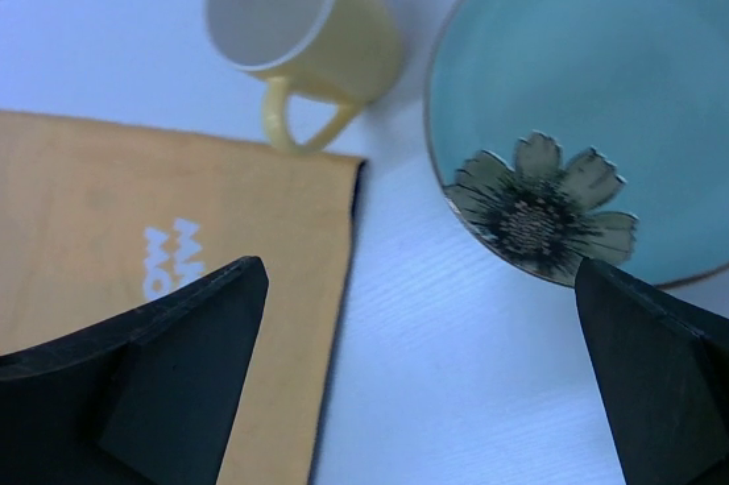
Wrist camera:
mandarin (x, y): not in this picture
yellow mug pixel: column 295, row 13
